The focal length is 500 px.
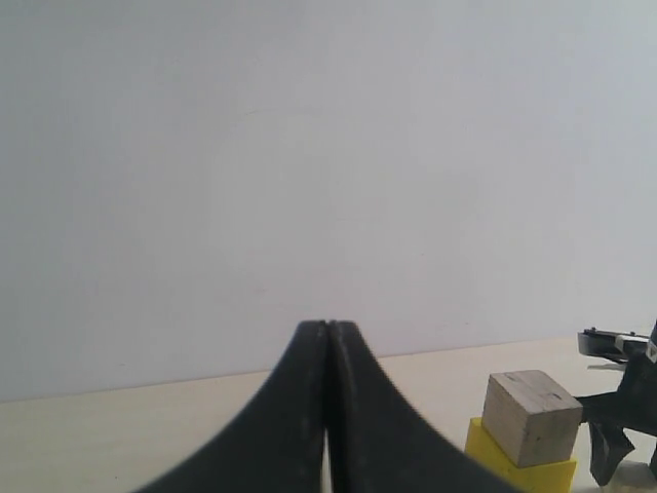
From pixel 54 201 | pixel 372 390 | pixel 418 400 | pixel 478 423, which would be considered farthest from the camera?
pixel 418 400

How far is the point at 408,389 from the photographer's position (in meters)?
0.702

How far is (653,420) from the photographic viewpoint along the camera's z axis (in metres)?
0.437

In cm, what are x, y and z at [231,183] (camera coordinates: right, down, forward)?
(-11.9, -5.0, 62.9)

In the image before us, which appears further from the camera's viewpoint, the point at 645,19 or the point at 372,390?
the point at 645,19

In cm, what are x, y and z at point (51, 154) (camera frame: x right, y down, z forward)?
(-30.4, -7.7, 56.5)

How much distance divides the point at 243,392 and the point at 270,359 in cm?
6.8

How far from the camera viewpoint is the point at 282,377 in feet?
0.290

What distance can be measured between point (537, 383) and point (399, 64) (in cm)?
40.9

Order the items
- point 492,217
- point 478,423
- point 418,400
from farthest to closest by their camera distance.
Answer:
point 492,217 > point 418,400 > point 478,423

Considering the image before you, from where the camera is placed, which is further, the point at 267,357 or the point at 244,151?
the point at 267,357

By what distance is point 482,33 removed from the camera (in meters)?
0.655

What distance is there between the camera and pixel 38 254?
0.594 meters

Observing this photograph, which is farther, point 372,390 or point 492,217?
point 492,217

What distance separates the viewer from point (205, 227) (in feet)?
2.094

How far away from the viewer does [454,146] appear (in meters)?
0.696

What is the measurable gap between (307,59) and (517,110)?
0.307 meters

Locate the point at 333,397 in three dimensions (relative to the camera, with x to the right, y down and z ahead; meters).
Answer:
(0.001, 0.033, 0.097)

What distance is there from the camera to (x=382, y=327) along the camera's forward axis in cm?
76.1

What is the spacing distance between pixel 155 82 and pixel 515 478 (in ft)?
1.698

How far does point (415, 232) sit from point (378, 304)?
12.0 cm

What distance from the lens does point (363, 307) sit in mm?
741

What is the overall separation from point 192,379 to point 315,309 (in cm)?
19.3
